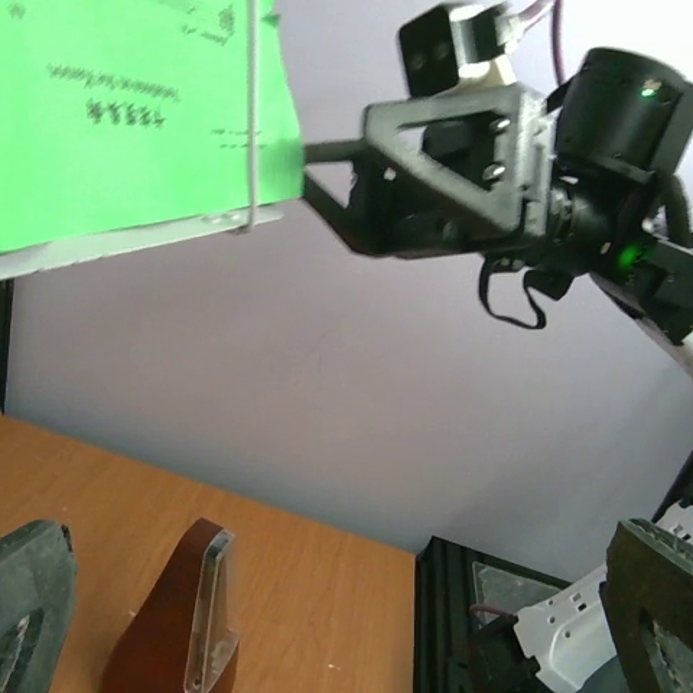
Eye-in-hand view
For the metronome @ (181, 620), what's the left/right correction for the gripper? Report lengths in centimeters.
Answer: left by 12.5 centimeters
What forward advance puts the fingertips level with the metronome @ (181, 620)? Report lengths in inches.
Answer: 9.9 inches
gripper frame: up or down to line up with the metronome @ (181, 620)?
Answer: down
